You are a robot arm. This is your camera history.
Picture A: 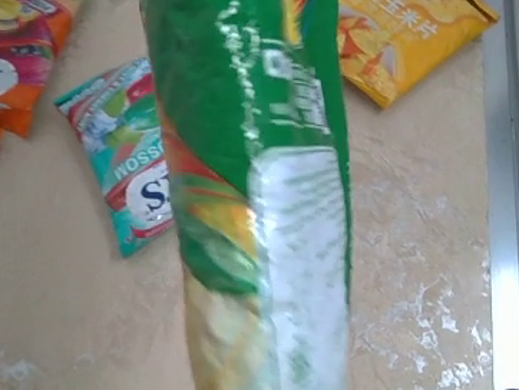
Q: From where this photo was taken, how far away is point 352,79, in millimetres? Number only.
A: 438
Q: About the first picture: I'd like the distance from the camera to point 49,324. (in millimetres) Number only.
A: 371
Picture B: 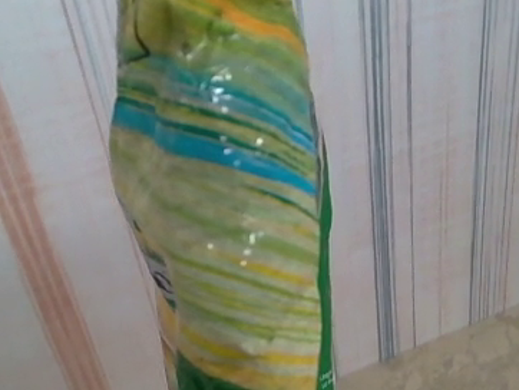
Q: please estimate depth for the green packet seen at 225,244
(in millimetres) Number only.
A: 64
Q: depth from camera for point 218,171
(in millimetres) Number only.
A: 64
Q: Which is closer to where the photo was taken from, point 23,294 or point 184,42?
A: point 184,42
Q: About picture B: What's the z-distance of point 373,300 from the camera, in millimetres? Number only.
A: 665
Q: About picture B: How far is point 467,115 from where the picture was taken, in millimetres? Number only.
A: 611
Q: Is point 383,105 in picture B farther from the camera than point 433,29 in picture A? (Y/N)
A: Y
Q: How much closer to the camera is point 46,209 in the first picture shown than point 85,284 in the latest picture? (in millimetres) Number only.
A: 106
